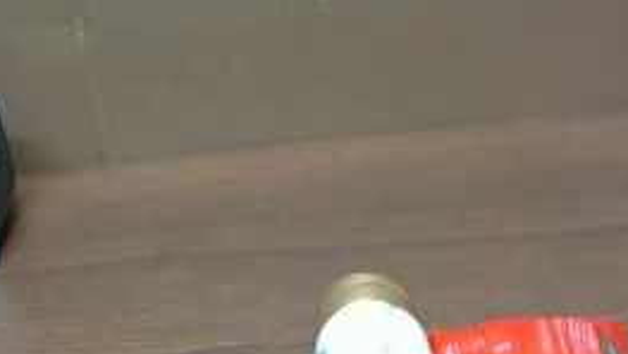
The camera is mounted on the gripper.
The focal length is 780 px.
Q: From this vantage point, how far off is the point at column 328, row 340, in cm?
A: approx. 34.7cm
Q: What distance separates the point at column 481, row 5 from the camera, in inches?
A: approx. 23.4in
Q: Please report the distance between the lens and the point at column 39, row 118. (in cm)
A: approx. 62.4cm
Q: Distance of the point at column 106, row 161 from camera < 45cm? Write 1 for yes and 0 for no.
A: 0
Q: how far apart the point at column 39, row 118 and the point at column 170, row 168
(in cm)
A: approx. 12.2cm
